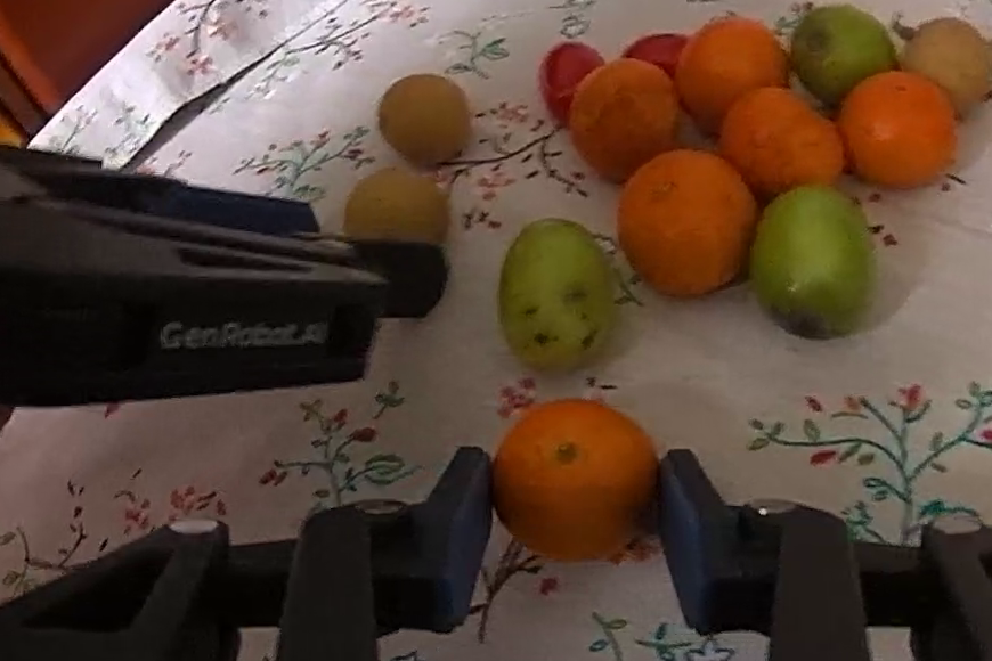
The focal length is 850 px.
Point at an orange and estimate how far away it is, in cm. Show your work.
Pixel: (574, 479)
Edge pixels: (575, 399), (575, 561)
Span in pixels = 561 - 399 = 162 px
Physical span ≈ 2.6 cm
Distance = focal length · physical span / span in pixels = 850 · 2.6 / 162 = 13.6 cm
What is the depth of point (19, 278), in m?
0.10
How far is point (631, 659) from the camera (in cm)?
15.2
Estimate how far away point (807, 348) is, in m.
0.18
